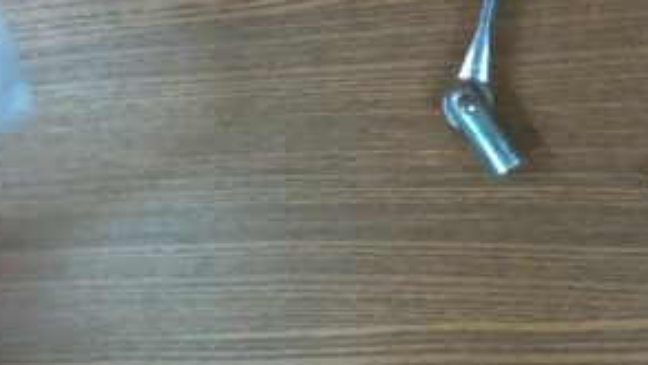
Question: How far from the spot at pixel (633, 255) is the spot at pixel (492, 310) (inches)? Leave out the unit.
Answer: 2.1

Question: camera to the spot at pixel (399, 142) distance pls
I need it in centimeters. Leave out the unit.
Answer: 26.2

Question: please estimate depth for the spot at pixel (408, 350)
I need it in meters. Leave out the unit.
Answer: 0.263

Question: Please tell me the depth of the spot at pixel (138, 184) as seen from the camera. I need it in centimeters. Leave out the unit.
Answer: 29.1

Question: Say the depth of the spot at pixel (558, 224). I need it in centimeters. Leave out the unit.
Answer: 24.6

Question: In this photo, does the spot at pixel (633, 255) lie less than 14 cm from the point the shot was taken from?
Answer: No

